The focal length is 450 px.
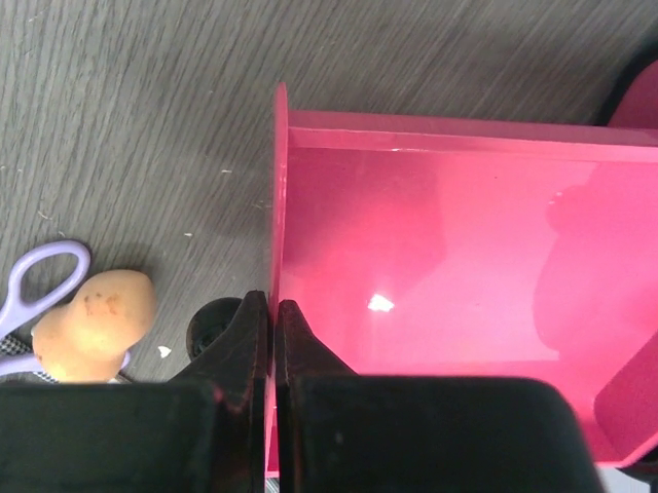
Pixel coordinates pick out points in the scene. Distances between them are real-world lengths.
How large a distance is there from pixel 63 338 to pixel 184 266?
58mm

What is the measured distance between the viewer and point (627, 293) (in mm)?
197

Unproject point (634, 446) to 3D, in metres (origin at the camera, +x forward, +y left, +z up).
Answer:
(0.222, -0.142, -0.094)

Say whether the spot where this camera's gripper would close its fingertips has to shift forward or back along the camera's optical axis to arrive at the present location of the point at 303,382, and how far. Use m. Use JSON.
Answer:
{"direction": "back", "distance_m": 0.112}

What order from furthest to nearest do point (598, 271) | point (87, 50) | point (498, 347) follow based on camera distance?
point (498, 347) → point (598, 271) → point (87, 50)

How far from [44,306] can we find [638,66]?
0.907 ft

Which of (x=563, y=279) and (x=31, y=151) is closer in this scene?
(x=31, y=151)

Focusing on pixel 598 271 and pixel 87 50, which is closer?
pixel 87 50

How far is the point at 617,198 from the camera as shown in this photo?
16.8cm

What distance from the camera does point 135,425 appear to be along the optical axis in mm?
30

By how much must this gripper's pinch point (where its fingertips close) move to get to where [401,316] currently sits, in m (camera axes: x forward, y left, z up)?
(0.041, -0.048, -0.009)

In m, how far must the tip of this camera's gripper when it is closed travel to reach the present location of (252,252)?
0.065

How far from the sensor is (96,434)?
3.0cm

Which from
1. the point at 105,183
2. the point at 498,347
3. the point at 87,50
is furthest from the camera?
the point at 498,347

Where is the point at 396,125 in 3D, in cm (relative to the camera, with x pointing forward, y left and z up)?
(12.3, -1.8, 3.3)

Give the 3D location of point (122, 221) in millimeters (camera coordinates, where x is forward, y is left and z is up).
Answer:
(172, 84, 10)

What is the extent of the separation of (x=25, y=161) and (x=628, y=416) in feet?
0.926

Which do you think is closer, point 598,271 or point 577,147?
point 577,147

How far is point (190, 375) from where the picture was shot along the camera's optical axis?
0.078m

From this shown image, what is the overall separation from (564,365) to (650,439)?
0.047 metres

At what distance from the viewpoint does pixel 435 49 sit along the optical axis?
0.561ft

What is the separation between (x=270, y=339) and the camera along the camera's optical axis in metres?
0.111

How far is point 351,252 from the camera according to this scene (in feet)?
0.542

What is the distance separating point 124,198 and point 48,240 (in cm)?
3.6

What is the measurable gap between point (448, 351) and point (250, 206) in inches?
4.36

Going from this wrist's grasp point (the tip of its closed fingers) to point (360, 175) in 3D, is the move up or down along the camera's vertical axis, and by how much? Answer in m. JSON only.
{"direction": "up", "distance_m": 0.043}

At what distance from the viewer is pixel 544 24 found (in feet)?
0.592
